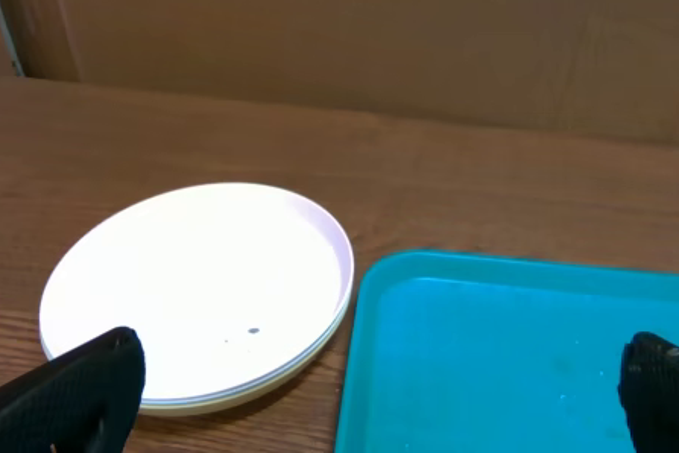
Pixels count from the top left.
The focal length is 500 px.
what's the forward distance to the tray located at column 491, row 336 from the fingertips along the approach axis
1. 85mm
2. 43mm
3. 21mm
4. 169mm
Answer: 4. 169mm
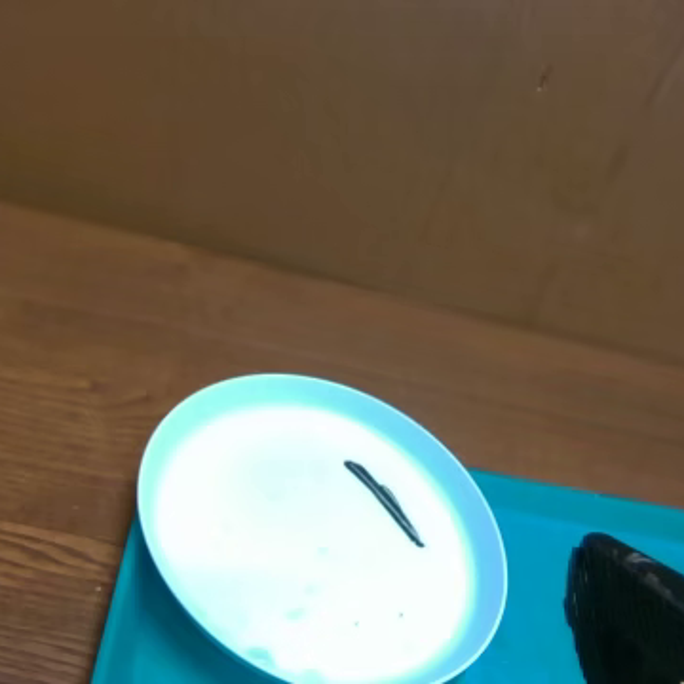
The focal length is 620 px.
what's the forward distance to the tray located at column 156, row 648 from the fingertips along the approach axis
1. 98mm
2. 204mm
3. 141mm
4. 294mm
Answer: 1. 98mm
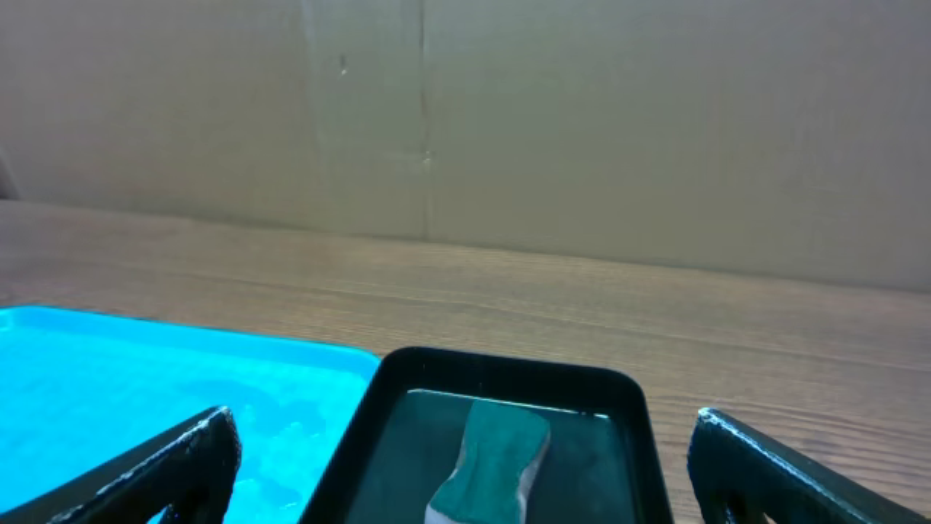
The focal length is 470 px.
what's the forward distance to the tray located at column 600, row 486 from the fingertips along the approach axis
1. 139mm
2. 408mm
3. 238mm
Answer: 1. 139mm
